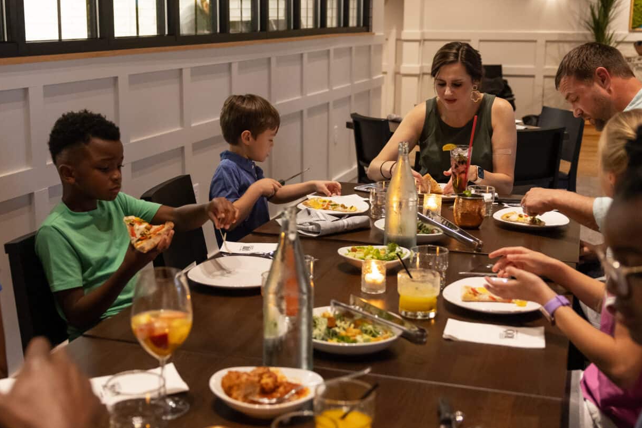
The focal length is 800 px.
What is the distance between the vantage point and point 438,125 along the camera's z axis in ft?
12.5

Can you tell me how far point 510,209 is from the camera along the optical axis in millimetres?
3045

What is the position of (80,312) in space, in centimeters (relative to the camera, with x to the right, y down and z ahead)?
(-62, 25, 203)

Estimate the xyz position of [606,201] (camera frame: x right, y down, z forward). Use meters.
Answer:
(0.82, -0.04, 2.33)

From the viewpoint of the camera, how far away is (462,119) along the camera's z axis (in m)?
3.78

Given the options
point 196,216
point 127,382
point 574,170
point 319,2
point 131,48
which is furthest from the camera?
point 319,2

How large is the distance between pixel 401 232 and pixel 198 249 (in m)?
0.80

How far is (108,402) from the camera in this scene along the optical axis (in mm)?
1321

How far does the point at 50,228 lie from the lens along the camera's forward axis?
6.77 feet

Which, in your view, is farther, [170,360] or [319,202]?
[319,202]

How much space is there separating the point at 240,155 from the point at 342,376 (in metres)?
1.77

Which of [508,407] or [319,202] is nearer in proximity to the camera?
[508,407]

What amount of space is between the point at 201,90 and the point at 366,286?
2.88 metres

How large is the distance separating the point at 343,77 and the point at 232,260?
5.43 metres

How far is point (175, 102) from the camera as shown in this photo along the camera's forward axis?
4346mm

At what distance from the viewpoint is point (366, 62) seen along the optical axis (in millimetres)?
8112

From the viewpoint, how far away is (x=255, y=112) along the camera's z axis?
3168mm

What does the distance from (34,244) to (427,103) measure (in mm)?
2289

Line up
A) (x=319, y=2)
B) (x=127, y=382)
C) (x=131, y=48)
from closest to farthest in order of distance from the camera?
(x=127, y=382)
(x=131, y=48)
(x=319, y=2)

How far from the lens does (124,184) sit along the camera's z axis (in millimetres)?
3813

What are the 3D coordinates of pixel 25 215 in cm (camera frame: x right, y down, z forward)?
(-121, 1, 321)

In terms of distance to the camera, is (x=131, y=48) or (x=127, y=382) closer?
(x=127, y=382)

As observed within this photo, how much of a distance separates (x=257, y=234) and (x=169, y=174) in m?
1.87
